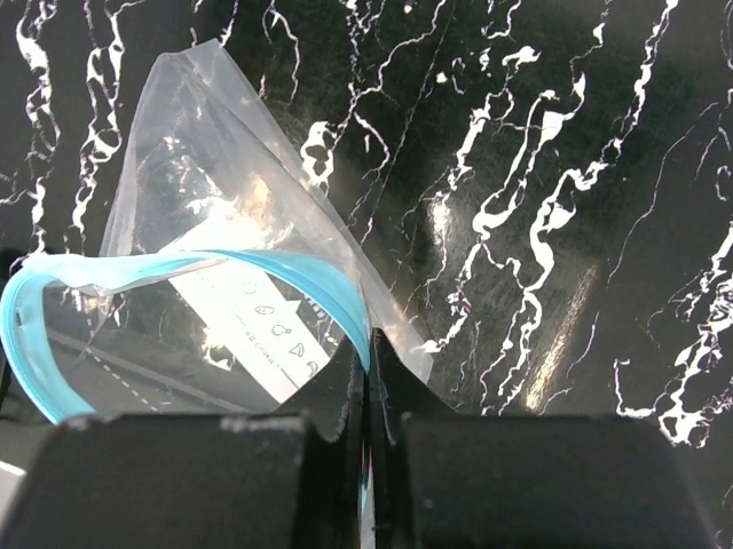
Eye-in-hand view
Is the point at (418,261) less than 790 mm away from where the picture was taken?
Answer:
Yes
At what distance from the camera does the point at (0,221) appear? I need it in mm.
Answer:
345 mm
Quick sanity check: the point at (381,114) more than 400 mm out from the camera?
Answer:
No
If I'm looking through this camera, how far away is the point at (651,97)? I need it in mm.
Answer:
289 mm
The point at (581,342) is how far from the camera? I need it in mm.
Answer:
326 mm
